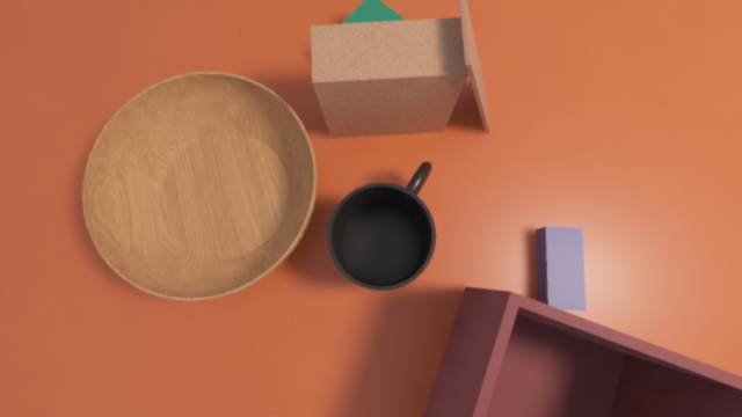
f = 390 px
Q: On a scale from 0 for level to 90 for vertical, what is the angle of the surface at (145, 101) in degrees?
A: 82
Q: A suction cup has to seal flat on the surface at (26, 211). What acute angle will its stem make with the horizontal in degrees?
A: 90
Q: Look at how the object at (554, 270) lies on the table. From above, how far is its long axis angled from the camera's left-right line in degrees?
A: 87
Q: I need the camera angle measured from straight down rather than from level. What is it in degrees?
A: 10
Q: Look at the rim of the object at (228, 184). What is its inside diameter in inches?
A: 7
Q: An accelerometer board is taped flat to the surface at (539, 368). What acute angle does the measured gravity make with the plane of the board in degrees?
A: 90
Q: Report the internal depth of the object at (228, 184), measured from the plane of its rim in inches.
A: 2
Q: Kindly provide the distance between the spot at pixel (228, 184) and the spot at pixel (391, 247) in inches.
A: 7
